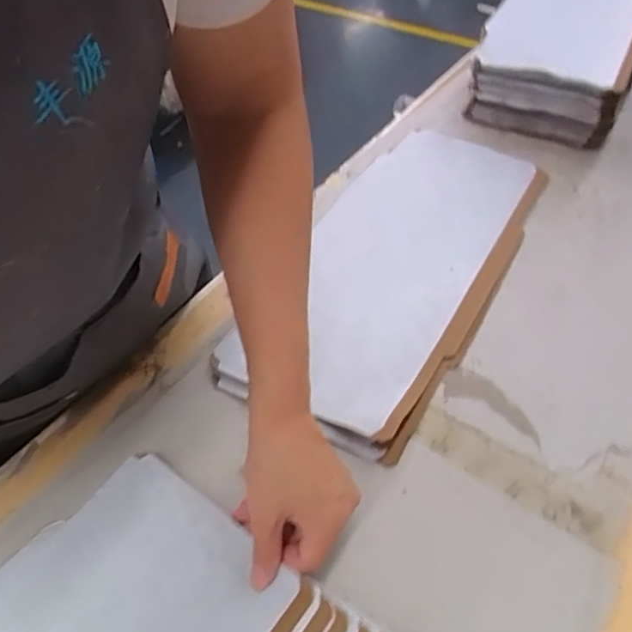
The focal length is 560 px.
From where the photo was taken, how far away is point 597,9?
74.6 cm

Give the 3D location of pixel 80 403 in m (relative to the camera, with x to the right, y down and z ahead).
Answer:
(-0.198, 0.074, 0.481)

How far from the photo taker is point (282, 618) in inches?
14.06

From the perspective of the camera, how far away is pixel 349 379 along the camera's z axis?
479mm

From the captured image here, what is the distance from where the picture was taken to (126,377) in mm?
495

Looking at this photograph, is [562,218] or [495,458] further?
[562,218]

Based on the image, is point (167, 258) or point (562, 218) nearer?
point (167, 258)

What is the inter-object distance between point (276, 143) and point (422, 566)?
29.8cm

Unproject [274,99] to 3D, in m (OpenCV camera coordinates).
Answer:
(-0.024, -0.125, 0.335)

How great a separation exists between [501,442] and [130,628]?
0.300 m

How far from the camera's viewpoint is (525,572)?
370 mm

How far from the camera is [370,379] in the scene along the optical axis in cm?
47.8

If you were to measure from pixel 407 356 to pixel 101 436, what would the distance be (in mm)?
264

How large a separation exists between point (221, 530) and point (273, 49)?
31.0 centimetres

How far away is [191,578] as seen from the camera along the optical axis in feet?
1.239

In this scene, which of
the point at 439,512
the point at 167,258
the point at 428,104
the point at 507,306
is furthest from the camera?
the point at 428,104

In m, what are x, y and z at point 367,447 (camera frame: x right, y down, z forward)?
(0.041, 0.105, 0.441)

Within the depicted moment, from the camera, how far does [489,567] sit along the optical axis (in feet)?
1.240

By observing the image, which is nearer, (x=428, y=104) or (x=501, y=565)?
(x=501, y=565)

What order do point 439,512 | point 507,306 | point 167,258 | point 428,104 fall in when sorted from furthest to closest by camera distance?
point 428,104, point 507,306, point 167,258, point 439,512

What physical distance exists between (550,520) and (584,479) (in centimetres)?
4.5

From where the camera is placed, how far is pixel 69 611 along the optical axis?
1.229 ft

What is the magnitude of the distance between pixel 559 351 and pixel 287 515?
1.125 ft
